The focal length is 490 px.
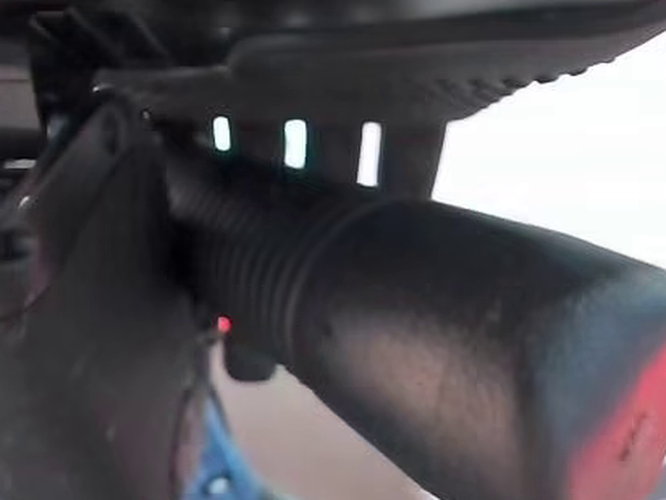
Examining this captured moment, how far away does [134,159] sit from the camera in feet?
0.221

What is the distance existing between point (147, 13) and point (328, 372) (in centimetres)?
4.9

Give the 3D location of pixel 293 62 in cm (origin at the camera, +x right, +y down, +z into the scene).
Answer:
(-0.5, -2.2, 5.8)

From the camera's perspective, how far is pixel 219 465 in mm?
229

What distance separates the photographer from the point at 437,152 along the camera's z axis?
0.322 feet

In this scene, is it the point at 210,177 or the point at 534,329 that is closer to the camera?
the point at 534,329

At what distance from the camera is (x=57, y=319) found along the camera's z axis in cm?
5.6

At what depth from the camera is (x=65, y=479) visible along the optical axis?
6.7 centimetres

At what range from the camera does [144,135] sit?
6.9 cm

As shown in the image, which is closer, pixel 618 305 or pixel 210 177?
pixel 618 305

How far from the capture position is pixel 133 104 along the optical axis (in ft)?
0.217

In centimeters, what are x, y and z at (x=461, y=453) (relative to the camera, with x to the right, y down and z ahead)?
(1.5, 2.4, 5.7)

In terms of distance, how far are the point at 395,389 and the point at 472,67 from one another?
0.040 metres

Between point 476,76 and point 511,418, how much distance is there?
41 mm

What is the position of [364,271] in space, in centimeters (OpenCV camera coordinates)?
(0.4, 0.3, 6.6)

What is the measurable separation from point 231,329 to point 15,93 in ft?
0.153

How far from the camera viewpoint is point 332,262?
6.9 cm

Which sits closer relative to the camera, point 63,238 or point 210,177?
point 63,238

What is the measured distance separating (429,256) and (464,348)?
13mm

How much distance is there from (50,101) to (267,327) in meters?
0.042

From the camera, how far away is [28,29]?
0.051m
